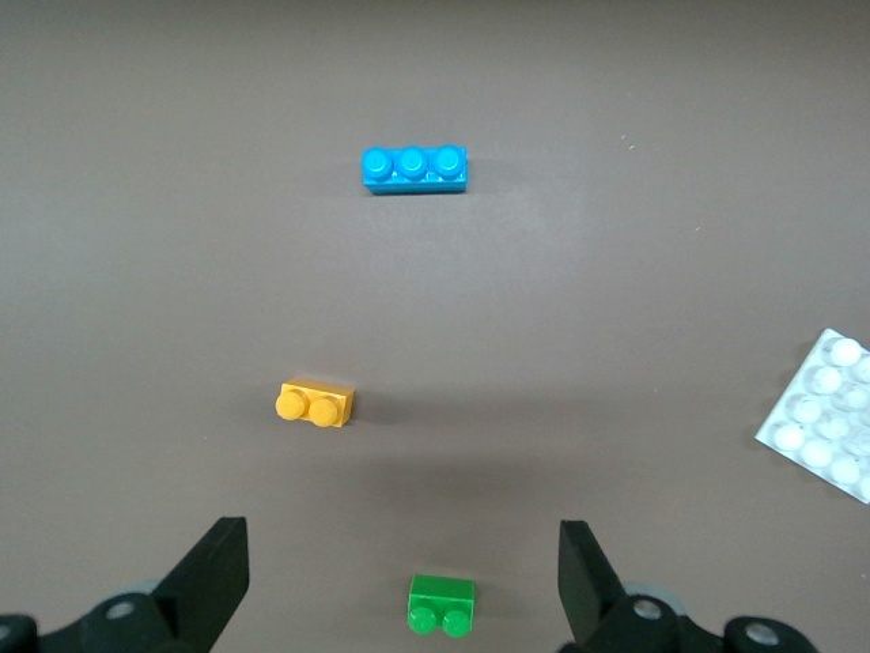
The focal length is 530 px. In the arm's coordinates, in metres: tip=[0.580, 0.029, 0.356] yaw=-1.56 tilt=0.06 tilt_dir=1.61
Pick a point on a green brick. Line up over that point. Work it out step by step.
Green brick: at (442, 604)
Where the gripper would land: (449, 362)
Gap right in the image ~ -0.008 m
Gap up in the image ~ -0.225 m
Image right, in the arm's axes = (cos(yaw), sin(yaw)) = (cos(-1.56), sin(-1.56)) = (0.011, -1.000)
Image up, in the arm's axes = (-sin(yaw), cos(yaw)) = (1.000, 0.011)
Move = gap right * image right + gap up * image up = -0.008 * (0.011, -1.000) + (-0.225) * (1.000, 0.011) = (-0.225, 0.006) m
New position = tip + move = (0.580, 0.029) + (-0.225, 0.006) = (0.355, 0.035) m
Length of the move = sqrt((-0.225)**2 + 0.006**2) = 0.225 m
Lined up already (within 0.02 m)? 0.225 >= 0.02, so no
